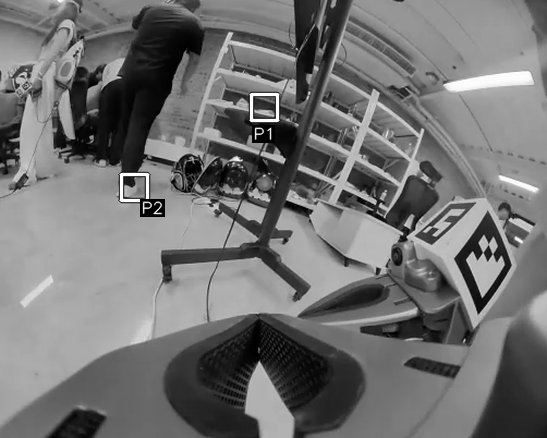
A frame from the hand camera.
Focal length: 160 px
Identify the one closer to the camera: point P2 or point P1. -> Point P2
